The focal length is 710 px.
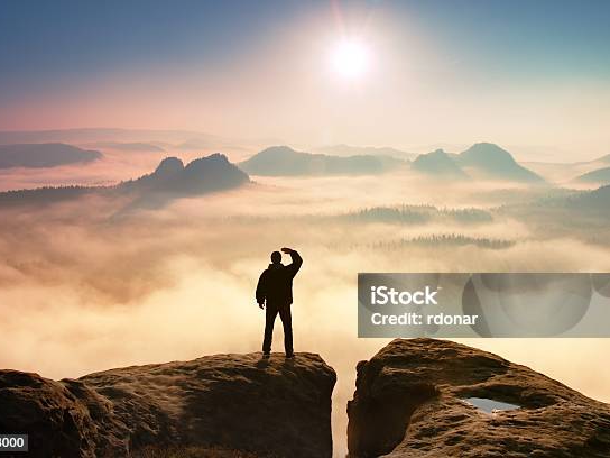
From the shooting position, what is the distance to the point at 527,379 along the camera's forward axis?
63.2ft

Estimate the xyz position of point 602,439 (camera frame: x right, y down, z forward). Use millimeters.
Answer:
(6237, 4410, 14954)

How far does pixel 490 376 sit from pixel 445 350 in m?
2.25

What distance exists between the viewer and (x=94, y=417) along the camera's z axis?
17107mm

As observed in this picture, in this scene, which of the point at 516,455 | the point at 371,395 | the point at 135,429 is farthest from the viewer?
the point at 371,395

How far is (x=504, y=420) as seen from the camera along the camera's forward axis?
15680 mm

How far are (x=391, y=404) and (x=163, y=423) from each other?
6460 mm

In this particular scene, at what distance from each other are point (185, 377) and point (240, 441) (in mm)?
2757

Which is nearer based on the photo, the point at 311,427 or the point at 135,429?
the point at 135,429

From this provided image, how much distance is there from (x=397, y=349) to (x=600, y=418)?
24.5 ft

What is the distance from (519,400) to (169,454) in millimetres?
8746

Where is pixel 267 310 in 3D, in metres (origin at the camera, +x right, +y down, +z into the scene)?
(-1.16, 2.51, 21.85)

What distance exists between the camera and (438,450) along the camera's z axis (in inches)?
567

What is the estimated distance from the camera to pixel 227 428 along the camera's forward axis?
19.6 metres

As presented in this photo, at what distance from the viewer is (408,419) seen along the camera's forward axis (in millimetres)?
19380

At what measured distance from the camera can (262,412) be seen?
20485 mm

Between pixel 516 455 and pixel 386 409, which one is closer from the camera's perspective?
pixel 516 455

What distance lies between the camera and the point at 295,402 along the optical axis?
69.6 feet

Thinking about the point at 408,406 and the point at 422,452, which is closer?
the point at 422,452

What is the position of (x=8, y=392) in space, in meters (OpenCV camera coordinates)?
(-6.41, 3.53, 15.27)

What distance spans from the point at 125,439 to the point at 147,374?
160 inches

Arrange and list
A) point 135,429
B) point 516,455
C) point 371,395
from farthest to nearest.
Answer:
point 371,395
point 135,429
point 516,455

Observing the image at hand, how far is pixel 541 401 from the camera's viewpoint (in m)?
17.6
